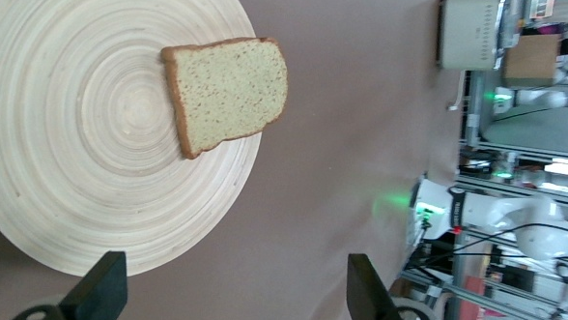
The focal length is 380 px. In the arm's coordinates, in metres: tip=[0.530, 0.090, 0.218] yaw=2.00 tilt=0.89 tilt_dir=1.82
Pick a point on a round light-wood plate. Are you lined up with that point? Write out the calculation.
Round light-wood plate: pixel (77, 168)
Going straight down, the gripper lands at: (47, 166)
Gap right in the picture ~ 0.025 m
Gap up in the picture ~ -0.010 m
Picture right, in the arm's axes = (cos(yaw), sin(yaw)) = (cos(2.00), sin(2.00)) = (-0.416, 0.909)
Picture up, in the arm's axes = (-sin(yaw), cos(yaw)) = (-0.909, -0.416)
Move = gap right * picture right + gap up * picture up = 0.025 * (-0.416, 0.909) + (-0.010) * (-0.909, -0.416) = (-0.001, 0.027) m
Goal = tip + move = (0.530, 0.090) + (-0.001, 0.027) = (0.529, 0.117) m
Length of the move = sqrt((-0.001)**2 + 0.027**2) = 0.027 m
Lined up (within 0.02 m)? 0.027 >= 0.02, so no
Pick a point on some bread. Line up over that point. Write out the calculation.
Bread: pixel (227, 85)
Going straight down, the gripper lands at: (47, 166)
Gap right in the picture ~ 0.182 m
Gap up in the picture ~ 0.043 m
Picture right, in the arm's axes = (cos(yaw), sin(yaw)) = (cos(2.00), sin(2.00)) = (-0.416, 0.909)
Picture up, in the arm's axes = (-sin(yaw), cos(yaw)) = (-0.909, -0.416)
Move = gap right * picture right + gap up * picture up = 0.182 * (-0.416, 0.909) + 0.043 * (-0.909, -0.416) = (-0.115, 0.148) m
Goal = tip + move = (0.530, 0.090) + (-0.115, 0.148) = (0.415, 0.238) m
Length of the move = sqrt((-0.115)**2 + 0.148**2) = 0.187 m
Lined up before the move (within 0.02 m)? 0.187 >= 0.02, so no
